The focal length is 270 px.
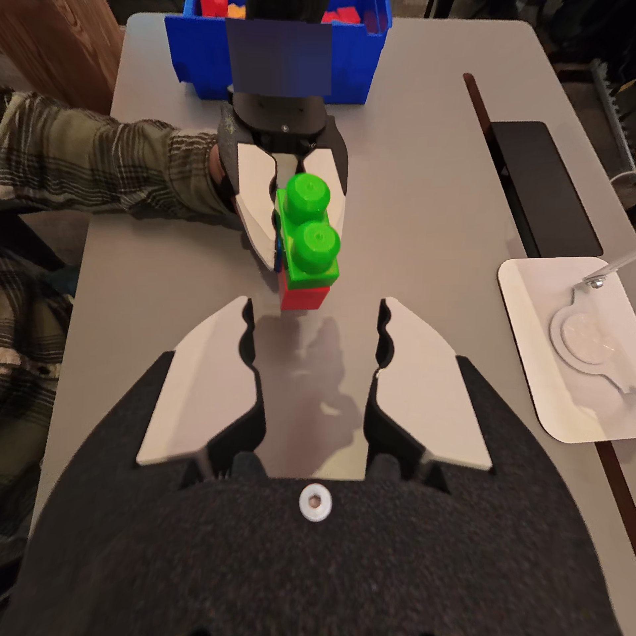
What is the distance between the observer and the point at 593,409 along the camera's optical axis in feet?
1.00

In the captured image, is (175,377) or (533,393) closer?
(175,377)

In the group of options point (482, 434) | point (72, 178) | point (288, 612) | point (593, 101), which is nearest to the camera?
point (288, 612)

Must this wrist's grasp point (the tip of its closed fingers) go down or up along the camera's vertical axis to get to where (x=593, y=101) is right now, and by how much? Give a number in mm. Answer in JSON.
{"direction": "up", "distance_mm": 1298}

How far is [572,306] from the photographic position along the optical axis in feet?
1.11

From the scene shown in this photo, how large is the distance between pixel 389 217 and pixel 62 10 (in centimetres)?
70.1

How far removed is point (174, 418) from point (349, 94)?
52.0 cm

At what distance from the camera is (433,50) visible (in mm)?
490

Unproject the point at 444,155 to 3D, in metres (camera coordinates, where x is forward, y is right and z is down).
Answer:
(0.414, 0.197, -0.253)

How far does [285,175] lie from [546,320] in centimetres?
35.5

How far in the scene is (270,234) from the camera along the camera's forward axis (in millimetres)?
186

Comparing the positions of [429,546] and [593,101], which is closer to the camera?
[429,546]

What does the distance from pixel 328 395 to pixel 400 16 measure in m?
2.64

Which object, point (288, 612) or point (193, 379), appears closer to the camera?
point (288, 612)

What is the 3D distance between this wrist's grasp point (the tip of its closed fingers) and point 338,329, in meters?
0.18

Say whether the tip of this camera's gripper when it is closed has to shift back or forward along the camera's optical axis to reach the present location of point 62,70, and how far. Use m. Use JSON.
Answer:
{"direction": "forward", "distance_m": 0.414}

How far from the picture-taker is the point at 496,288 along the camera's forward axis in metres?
0.35

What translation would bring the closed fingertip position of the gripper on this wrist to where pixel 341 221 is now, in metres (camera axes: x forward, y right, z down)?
(0.061, 0.018, -0.065)

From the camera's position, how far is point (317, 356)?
31.0cm

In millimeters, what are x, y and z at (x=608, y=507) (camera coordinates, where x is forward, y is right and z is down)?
(278, 303, 198)

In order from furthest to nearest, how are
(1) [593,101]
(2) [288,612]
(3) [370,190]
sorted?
(1) [593,101] > (3) [370,190] > (2) [288,612]

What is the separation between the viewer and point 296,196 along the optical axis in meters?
0.15

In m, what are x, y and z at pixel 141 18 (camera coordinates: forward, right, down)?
(0.470, -0.312, -0.528)

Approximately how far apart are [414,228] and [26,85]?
2.21 meters

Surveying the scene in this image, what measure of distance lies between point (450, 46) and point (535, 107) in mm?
194

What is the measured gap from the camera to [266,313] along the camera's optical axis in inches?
12.69

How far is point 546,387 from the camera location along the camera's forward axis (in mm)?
310
